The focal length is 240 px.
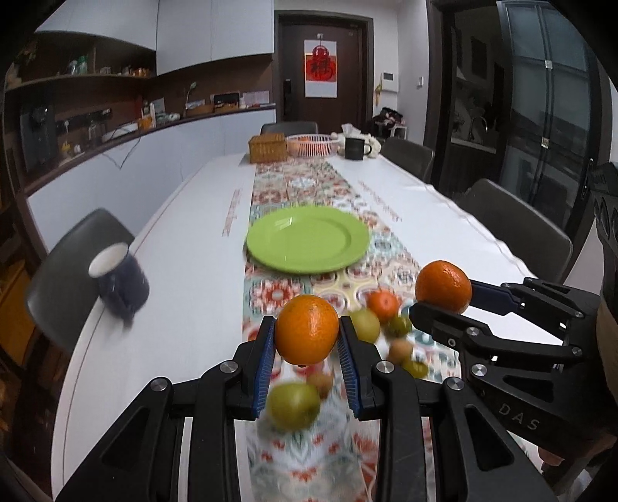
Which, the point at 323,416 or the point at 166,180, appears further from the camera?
the point at 166,180

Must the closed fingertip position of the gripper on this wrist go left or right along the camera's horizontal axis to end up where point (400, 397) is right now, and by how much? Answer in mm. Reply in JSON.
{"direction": "right", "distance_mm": 29}

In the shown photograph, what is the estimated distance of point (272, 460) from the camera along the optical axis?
15.9 centimetres

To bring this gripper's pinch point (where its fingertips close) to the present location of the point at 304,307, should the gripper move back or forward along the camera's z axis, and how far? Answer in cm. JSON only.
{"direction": "back", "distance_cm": 2.7}

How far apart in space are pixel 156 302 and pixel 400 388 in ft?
1.198

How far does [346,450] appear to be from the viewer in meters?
0.167

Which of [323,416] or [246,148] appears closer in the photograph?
[323,416]

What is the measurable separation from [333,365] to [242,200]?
0.499 meters

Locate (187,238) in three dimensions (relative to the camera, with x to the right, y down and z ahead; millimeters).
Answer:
(-252, -50, 459)

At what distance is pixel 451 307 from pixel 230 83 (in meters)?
2.377

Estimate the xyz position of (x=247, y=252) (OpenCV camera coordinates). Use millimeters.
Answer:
(-105, -17, 412)

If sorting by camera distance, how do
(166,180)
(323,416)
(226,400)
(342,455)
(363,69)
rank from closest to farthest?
(226,400)
(342,455)
(323,416)
(166,180)
(363,69)

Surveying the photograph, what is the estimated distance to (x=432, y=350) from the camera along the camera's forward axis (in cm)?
24.8

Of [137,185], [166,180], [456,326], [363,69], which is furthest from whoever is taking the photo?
[363,69]

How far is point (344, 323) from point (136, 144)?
1584mm

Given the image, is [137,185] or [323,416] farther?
[137,185]

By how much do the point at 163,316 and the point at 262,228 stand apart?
24.1 cm

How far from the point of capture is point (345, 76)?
187.7 centimetres

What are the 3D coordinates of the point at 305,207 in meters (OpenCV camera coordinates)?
(-0.002, -0.119, 0.506)

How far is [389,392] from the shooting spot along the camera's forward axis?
64 millimetres

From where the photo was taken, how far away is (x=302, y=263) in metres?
0.371

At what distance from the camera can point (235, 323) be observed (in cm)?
29.0

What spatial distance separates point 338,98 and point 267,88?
0.764 meters

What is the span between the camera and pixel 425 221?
0.510 meters

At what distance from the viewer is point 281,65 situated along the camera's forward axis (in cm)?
173.0

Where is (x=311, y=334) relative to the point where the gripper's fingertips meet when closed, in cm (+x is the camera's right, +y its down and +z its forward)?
(0.2, -0.5, -3.5)

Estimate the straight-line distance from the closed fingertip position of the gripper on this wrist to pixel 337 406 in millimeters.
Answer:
135
